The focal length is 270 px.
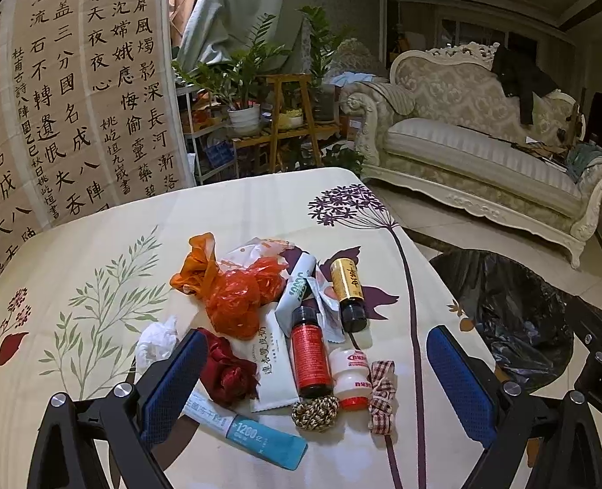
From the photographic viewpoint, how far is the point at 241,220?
0.356m

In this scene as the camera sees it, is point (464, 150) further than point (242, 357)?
Yes

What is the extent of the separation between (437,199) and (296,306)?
5.009 ft

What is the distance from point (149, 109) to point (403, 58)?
6.361 feet

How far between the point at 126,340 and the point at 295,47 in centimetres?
177.2

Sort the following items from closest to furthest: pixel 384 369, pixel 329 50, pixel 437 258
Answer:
pixel 384 369
pixel 437 258
pixel 329 50

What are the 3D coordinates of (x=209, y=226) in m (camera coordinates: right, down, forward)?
(-0.123, -0.025, 0.351)

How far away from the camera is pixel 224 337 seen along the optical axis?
0.667ft

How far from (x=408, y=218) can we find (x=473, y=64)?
1391 mm

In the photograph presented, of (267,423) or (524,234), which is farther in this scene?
(524,234)

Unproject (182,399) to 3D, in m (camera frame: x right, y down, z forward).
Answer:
(-0.044, 0.055, 0.080)

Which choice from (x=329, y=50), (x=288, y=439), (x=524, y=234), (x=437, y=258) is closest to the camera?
(x=288, y=439)

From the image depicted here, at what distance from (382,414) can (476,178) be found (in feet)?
4.967

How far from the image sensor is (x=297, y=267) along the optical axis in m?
0.257

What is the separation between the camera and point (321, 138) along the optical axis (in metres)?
2.504

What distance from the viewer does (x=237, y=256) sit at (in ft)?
0.870

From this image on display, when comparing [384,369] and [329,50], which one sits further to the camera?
[329,50]

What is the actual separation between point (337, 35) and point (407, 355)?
162.1cm

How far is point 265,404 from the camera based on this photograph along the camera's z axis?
0.534ft

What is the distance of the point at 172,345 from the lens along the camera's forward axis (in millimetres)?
174

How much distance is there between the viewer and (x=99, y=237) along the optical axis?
13.93 inches

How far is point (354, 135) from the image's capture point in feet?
8.274

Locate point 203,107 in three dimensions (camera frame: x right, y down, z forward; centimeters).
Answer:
(-59.1, -81.7, 139.8)
